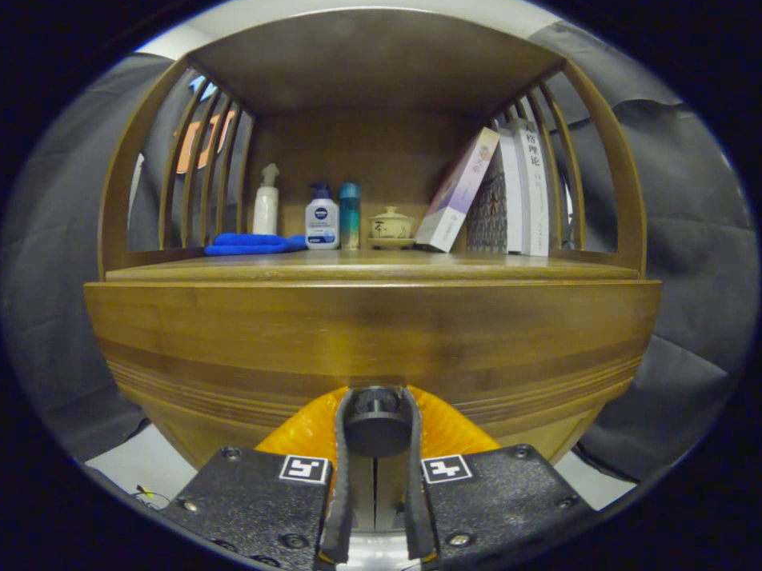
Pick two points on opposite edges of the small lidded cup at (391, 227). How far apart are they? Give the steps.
Real size ≈ 7.1 cm
Edge pixels: (370, 227), (413, 227)
Size in the image = 413 − 370 = 43 px
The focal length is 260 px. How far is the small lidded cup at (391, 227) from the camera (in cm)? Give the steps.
Distance = focal length × real size / size in the image = 260 × 7.1 / 43 = 42.9 cm
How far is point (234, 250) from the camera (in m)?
0.334
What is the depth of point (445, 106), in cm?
42.8
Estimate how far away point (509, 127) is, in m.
0.317
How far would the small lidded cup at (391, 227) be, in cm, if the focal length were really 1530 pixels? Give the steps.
Distance = focal length × real size / size in the image = 1530 × 7.1 / 43 = 252.6 cm
